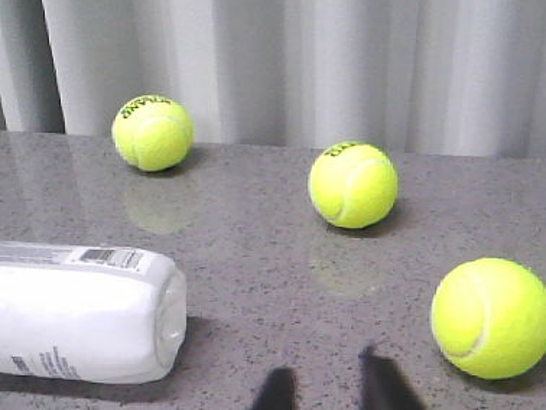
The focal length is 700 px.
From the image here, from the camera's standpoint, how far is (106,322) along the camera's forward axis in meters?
0.370

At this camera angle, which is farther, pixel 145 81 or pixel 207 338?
pixel 145 81

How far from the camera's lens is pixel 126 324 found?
369 millimetres

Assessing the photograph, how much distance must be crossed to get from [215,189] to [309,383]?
0.265m

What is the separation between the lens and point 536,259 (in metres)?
0.494

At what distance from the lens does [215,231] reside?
55.3 cm

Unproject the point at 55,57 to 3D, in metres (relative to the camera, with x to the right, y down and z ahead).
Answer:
(-0.209, -0.143, 0.712)

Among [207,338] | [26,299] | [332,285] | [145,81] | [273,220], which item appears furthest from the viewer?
[145,81]

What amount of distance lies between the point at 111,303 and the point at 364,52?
14.70 inches

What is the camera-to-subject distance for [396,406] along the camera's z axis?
0.311ft

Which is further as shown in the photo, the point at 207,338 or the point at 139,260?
the point at 207,338

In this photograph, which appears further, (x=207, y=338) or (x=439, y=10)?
(x=439, y=10)

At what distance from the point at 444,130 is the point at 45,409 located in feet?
1.455

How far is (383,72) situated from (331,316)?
300mm

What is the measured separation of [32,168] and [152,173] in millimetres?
116

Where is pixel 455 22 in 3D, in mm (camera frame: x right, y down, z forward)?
(162, -162, 623)

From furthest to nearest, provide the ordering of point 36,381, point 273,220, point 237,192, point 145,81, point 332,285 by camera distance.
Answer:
point 145,81
point 237,192
point 273,220
point 332,285
point 36,381

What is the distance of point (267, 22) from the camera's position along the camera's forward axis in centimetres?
67.1

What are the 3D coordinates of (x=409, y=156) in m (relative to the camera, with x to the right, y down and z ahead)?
(0.130, -0.046, 0.669)

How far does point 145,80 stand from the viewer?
0.730m

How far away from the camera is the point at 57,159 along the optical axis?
0.695 m

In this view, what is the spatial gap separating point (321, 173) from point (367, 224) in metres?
0.053

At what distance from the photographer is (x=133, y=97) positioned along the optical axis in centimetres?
73.4
